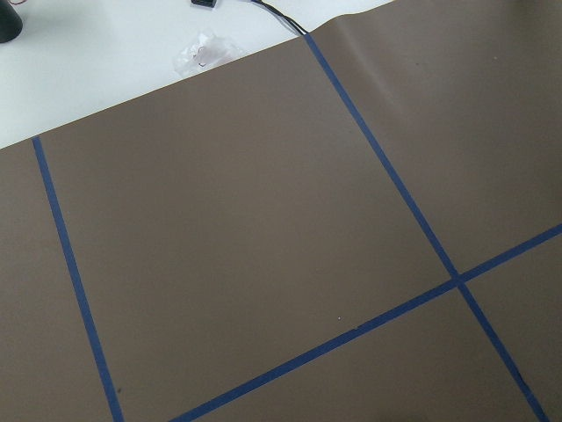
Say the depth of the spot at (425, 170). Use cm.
~52.5 cm
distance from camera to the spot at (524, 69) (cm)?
~57.6 cm
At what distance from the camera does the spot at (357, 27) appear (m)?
~0.601 m
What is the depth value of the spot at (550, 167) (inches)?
~20.7 in
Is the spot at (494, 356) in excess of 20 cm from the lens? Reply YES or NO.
YES
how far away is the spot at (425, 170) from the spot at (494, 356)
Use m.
~0.232 m
